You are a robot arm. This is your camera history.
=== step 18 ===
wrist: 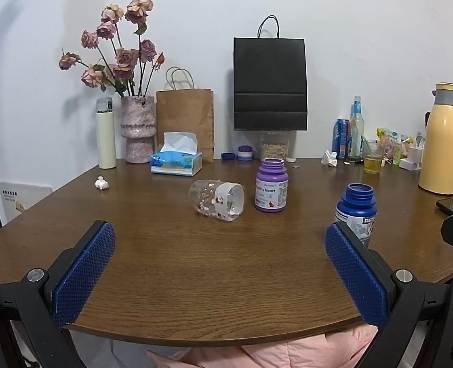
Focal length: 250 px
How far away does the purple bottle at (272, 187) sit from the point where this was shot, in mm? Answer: approx. 471 millimetres
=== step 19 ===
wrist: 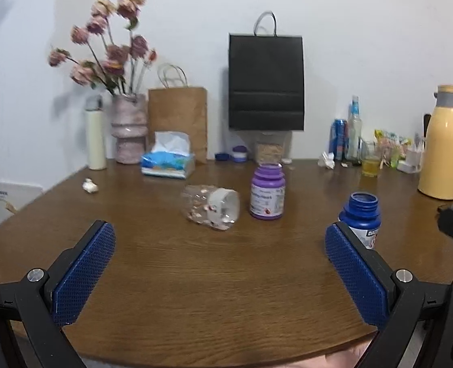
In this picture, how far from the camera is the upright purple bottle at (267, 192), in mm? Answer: approx. 445 millimetres
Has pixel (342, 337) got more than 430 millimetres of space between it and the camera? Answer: no
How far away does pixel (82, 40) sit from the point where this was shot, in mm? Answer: approx. 600 millimetres
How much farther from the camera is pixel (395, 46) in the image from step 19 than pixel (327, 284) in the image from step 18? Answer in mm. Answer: 558 millimetres
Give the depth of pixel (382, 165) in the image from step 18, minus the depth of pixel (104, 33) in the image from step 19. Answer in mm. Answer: 111 millimetres
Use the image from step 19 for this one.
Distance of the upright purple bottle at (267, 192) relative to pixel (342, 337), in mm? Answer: approx. 289 millimetres
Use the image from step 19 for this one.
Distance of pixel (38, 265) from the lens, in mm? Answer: approx. 266 millimetres
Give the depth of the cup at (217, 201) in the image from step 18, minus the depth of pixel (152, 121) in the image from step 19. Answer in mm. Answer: -402 millimetres
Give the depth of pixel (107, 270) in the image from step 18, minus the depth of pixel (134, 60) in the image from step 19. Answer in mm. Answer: -438 millimetres
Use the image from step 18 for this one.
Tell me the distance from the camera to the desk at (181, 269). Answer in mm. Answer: approx. 312 millimetres
